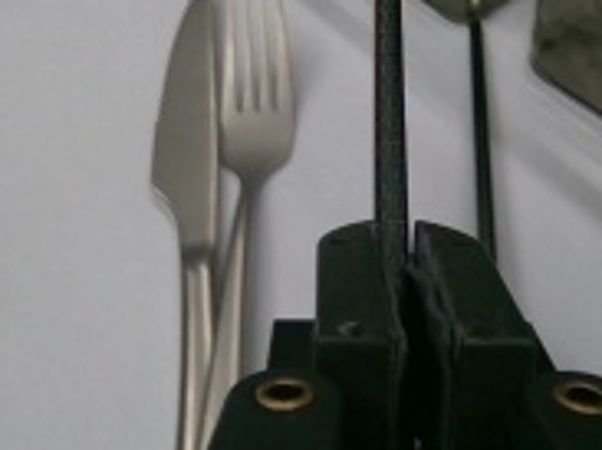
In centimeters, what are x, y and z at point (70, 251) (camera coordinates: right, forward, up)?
(-7.0, 21.8, -0.8)

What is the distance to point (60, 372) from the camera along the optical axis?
196mm

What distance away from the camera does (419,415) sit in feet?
0.280

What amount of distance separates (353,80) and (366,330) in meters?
0.173

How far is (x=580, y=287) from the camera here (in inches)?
7.32

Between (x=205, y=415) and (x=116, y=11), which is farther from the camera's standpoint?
(x=116, y=11)

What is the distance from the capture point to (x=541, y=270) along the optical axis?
0.625 ft

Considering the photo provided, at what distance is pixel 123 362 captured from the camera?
195 mm

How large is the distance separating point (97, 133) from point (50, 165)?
0.061 ft

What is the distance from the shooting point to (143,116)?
0.245m

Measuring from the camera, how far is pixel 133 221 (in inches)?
8.70

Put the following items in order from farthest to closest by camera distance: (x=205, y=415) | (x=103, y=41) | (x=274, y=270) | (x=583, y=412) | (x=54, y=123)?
(x=103, y=41)
(x=54, y=123)
(x=274, y=270)
(x=205, y=415)
(x=583, y=412)

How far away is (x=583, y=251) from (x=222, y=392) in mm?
103

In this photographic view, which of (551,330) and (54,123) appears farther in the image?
(54,123)

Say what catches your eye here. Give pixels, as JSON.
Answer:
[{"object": "black chopstick", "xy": [383, 31]}]

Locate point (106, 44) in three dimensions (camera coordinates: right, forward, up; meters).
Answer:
(-0.072, 0.268, 0.067)

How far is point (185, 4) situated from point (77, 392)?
15.4 centimetres

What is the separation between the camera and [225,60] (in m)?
0.250
